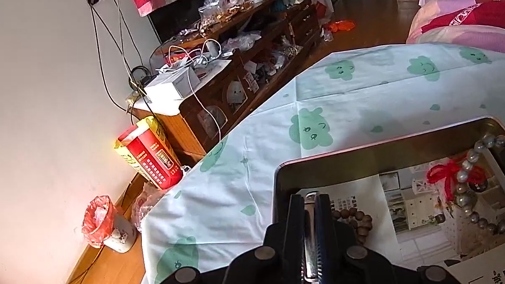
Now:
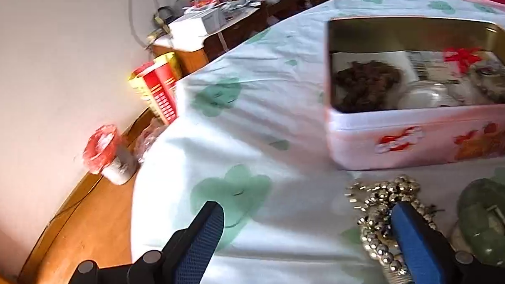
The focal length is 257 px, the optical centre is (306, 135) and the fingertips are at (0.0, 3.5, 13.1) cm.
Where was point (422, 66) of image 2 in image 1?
[399, 199]
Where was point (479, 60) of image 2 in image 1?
[472, 169]
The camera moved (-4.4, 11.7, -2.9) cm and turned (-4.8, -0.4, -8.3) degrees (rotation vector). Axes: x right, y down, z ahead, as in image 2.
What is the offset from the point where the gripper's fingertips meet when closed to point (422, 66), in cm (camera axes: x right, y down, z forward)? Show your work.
Same point in image 1: (399, 199)
Lens distortion: too large to triangulate
Estimated depth ≈ 23.3 cm
Right of the camera ≈ 11.7 cm
Down from the camera ≈ -7.0 cm
From the fingertips = (right, down, depth) − fingertips = (11.7, -7.0, 23.3) − (0.0, 3.5, 13.1) = (11.7, -10.5, 10.2) cm
Is that point where the fingertips would close? no
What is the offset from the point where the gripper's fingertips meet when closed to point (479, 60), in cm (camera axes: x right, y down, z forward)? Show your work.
Same point in image 1: (472, 169)
Lens distortion: too large to triangulate
Estimated depth ≈ 21.9 cm
Right of the camera ≈ 18.5 cm
Down from the camera ≈ -8.0 cm
From the fingertips = (right, down, depth) − fingertips = (18.5, -8.0, 21.9) − (0.0, 3.5, 13.1) = (18.5, -11.5, 8.8) cm
Is that point where the fingertips would close? no
